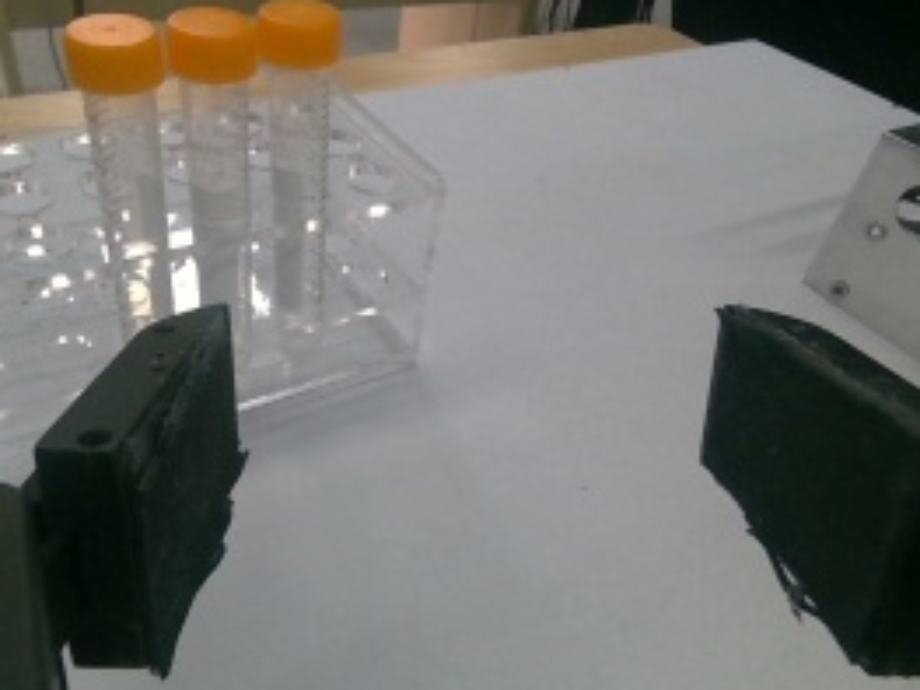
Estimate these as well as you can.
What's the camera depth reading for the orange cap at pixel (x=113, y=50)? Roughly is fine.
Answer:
Approx. 6 in
